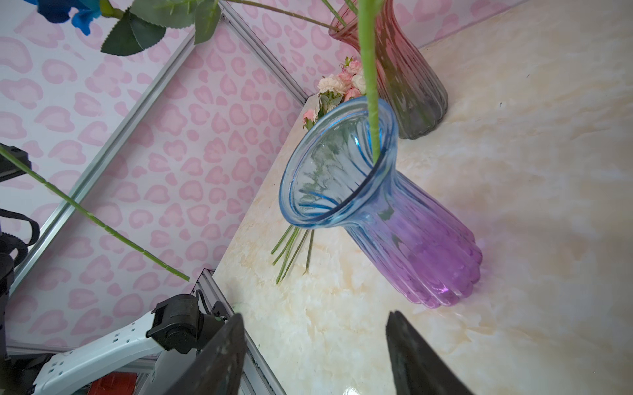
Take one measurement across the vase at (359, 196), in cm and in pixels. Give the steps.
Real size ~ 21.4 cm
Endpoints: (313, 126), (432, 307)
Apparent size = sqrt((432 - 313)**2 + (307 - 126)**2) = 217 px
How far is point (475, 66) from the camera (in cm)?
38.5
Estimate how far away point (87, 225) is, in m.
0.597
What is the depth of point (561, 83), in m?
0.278
